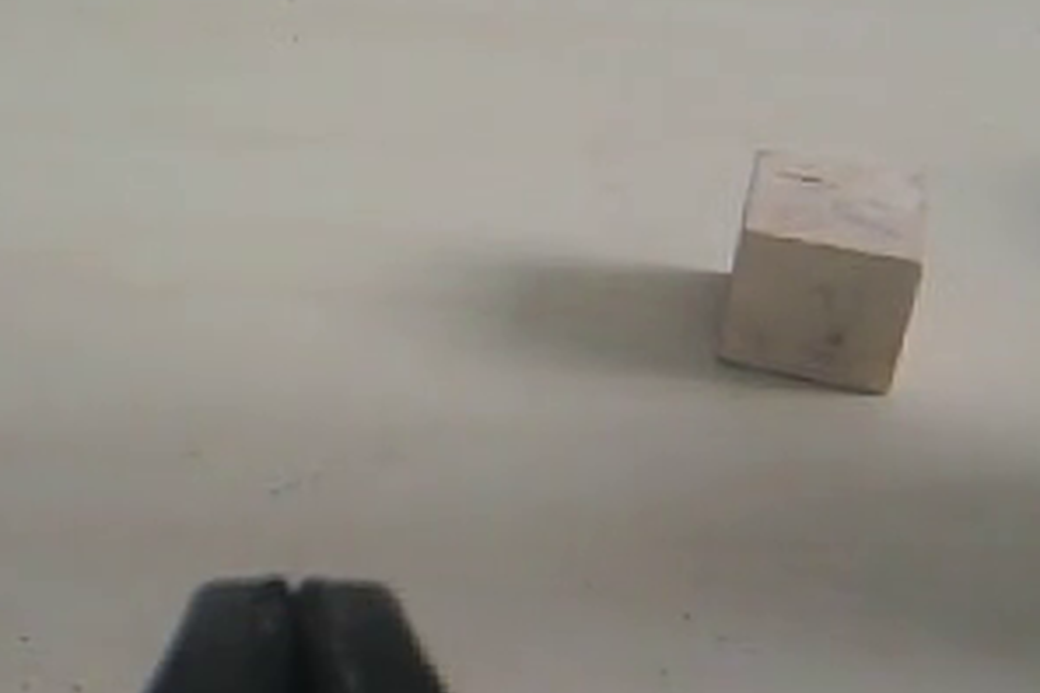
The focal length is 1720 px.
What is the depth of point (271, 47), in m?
0.54
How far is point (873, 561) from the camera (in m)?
0.36
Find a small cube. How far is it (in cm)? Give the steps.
Position in the image: (824, 292)
Endpoints: (804, 376), (849, 164)
Span in pixels = sqrt((849 - 804)^2 + (376 - 164)^2) = 217 px
Real span: about 5.2 cm
Distance = focal length * real span / span in pixels = 1720 * 5.2 / 217 = 41.2 cm
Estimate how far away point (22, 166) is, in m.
0.48
